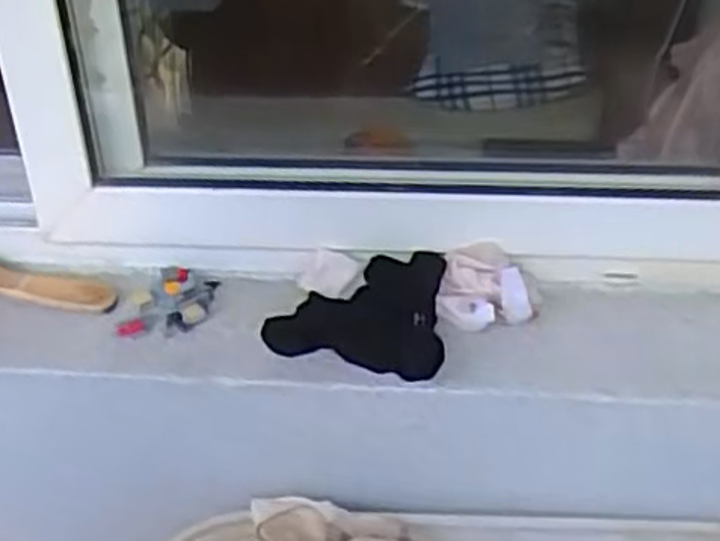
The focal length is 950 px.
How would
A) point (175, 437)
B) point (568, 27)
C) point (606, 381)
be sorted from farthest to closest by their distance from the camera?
point (568, 27) > point (175, 437) > point (606, 381)

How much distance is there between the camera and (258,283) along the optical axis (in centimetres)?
89.7

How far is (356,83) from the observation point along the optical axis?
7.315 feet

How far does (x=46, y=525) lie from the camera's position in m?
0.949

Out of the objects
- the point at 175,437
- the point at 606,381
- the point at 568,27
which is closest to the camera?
the point at 606,381

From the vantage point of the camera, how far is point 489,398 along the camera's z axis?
78.9 centimetres

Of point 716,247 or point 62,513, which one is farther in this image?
point 62,513

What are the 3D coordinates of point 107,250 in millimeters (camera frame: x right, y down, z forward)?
(-240, -19, 901)

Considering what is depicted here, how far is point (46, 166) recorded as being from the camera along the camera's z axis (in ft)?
2.830

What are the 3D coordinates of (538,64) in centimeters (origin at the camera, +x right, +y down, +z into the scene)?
(37.2, -43.1, 200.4)

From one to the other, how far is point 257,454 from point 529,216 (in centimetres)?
32.2

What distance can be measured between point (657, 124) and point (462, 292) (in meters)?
0.470

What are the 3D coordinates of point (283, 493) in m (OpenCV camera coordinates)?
(-0.071, 0.206, 0.881)

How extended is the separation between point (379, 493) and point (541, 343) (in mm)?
198

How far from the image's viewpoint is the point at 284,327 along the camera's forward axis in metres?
0.821

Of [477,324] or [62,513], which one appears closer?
[477,324]

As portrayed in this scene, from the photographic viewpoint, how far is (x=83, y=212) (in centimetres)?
87.8

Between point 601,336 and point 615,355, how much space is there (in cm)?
3.2

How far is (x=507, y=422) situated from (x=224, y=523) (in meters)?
0.263

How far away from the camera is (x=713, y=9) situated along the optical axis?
1212 mm

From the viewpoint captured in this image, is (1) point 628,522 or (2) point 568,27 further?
(2) point 568,27

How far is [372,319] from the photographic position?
0.831m

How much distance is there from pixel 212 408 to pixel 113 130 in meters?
0.267
